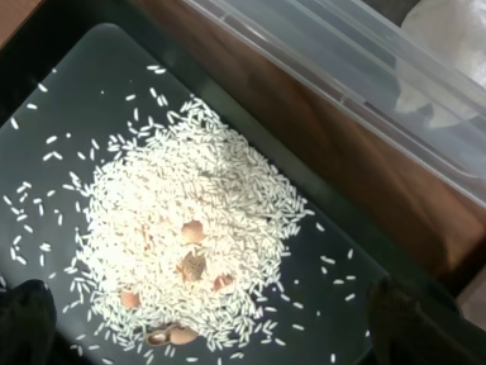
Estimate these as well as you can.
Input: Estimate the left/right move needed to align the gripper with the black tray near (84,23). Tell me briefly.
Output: Maybe 0.070 meters to the left.
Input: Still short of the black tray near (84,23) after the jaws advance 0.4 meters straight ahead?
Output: nope
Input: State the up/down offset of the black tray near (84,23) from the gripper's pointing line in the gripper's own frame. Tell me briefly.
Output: Estimate: 0.037 meters up.
